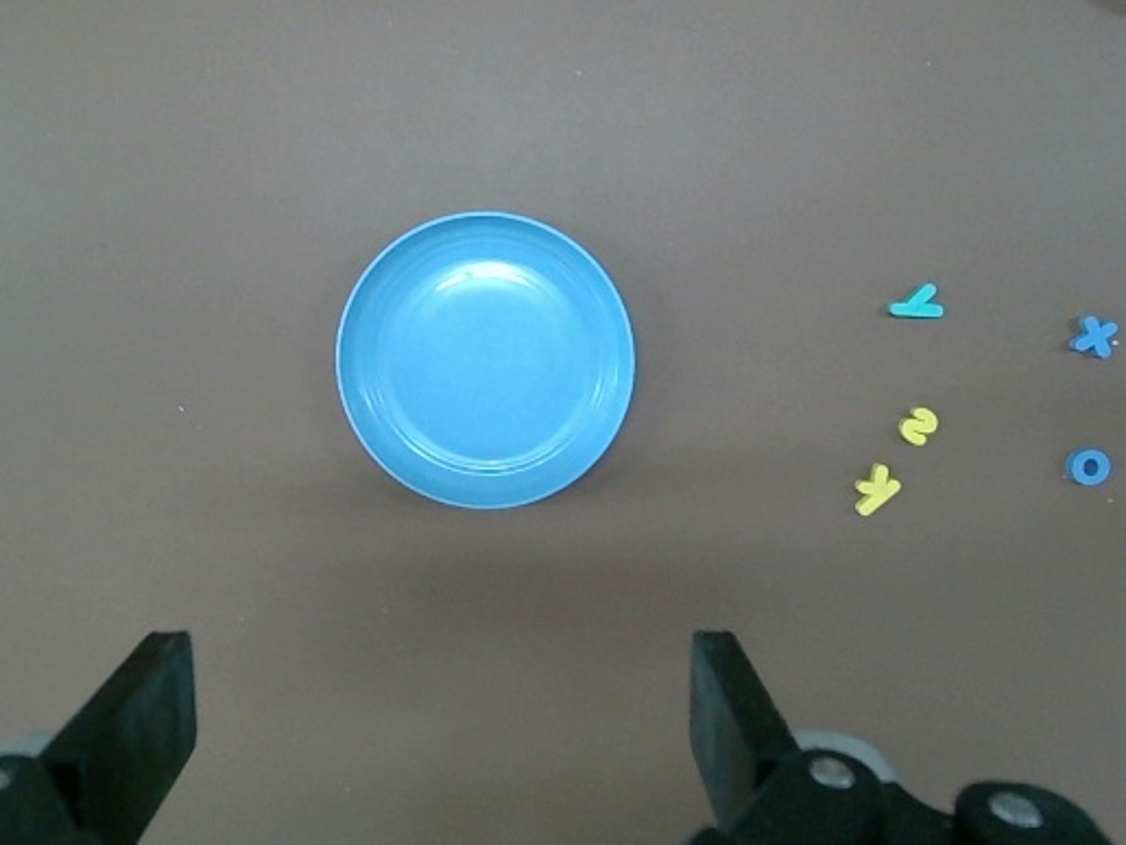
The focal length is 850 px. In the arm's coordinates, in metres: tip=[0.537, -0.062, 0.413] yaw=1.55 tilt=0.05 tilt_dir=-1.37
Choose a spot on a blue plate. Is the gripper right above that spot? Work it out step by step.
Blue plate: pixel (485, 359)
Going straight down, the gripper lands at: (515, 361)
Offset right in the picture: about -0.020 m
Offset up in the picture: about 0.002 m
Picture right, in the arm's axes = (cos(yaw), sin(yaw)) = (cos(1.55), sin(1.55)) = (0.021, 1.000)
Picture up, in the arm's axes = (-sin(yaw), cos(yaw)) = (-1.000, 0.021)
Move = offset right * picture right + offset up * picture up = -0.020 * (0.021, 1.000) + 0.002 * (-1.000, 0.021) = (-0.002, -0.020) m
New position = tip + move = (0.537, -0.062) + (-0.002, -0.020) = (0.535, -0.082) m
Distance to move = sqrt((-0.002)^2 + (-0.020)^2) = 0.02010 m
Lined up (within 0.02 m)? 0.02010 >= 0.02, so no
